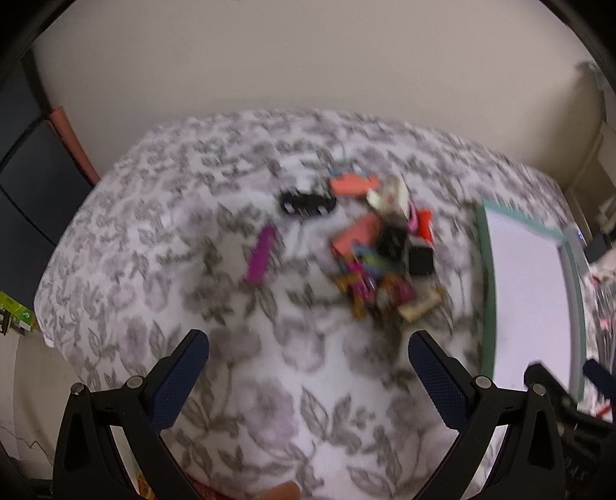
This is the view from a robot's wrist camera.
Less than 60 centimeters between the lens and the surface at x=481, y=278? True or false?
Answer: true
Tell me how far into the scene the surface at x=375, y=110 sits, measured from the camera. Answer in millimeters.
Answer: Roughly 446 millimeters from the viewpoint.
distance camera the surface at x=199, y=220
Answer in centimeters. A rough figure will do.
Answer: Looks like 33 centimeters.
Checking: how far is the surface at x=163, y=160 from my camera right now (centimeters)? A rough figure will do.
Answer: That's 45 centimeters.
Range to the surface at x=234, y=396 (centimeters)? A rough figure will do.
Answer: 21 centimeters, roughly.
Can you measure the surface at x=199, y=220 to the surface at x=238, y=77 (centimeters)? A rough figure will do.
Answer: My estimate is 43 centimeters.
